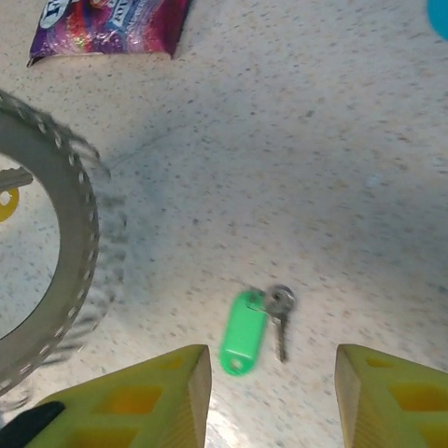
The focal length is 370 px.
- Suppose the picture is shown in a mirror. Does the candy bag @ (74, 27) then appear on the left?
Options: yes | no
- no
- If the image were mistakenly rotated 180 degrees, which side of centre would the candy bag @ (74, 27) land on, right or left?
Options: left | right
- right
